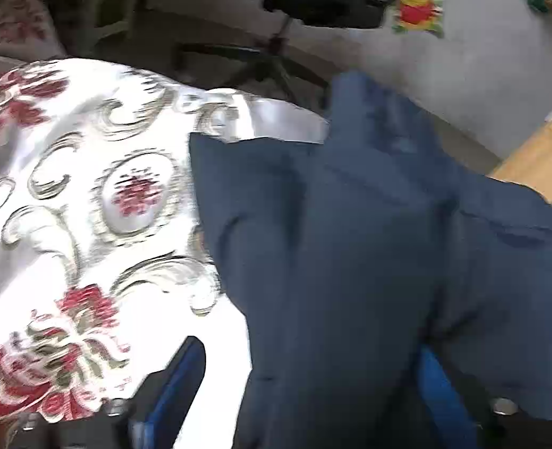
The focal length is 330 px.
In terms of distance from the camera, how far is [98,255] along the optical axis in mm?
185

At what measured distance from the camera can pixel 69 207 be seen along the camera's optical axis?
0.625ft

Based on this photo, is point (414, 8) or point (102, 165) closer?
point (102, 165)

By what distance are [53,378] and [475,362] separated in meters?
0.21

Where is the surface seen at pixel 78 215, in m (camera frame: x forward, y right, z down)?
(0.191, -0.133, -0.009)

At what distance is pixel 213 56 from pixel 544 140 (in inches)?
56.07

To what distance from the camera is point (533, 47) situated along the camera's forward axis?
130.2 cm

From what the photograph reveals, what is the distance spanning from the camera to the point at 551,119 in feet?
3.19

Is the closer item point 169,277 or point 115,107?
point 169,277

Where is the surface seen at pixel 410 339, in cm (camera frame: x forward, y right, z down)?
(8.5, 3.9, 3.3)

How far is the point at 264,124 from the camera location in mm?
287

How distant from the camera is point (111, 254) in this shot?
0.19m

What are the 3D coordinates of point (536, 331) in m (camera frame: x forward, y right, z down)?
(0.108, 0.118, 0.047)

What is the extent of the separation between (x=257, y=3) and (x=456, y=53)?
111.5 centimetres

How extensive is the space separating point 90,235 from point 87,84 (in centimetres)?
15.6

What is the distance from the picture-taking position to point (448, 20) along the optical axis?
1325 mm

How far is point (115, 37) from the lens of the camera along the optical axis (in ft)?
3.50

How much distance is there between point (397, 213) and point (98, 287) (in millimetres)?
170

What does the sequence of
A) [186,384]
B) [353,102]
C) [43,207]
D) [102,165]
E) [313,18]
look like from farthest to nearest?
1. [313,18]
2. [102,165]
3. [43,207]
4. [353,102]
5. [186,384]

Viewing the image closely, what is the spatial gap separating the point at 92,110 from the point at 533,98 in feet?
8.05

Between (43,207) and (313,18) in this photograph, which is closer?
(43,207)

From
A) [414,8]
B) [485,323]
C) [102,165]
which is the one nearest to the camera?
[485,323]

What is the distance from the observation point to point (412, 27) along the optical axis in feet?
4.60
